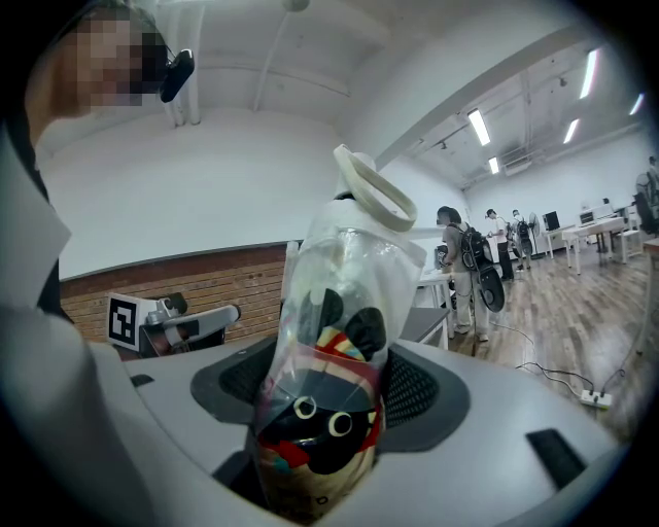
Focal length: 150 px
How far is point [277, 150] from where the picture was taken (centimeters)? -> 132.3 centimeters.
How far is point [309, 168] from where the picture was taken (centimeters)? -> 145.6 centimeters.
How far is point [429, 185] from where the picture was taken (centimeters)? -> 283.7 centimeters.
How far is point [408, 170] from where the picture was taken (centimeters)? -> 250.9 centimeters.
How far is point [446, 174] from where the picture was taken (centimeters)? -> 328.4 centimeters.
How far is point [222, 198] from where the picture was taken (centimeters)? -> 103.5 centimeters.
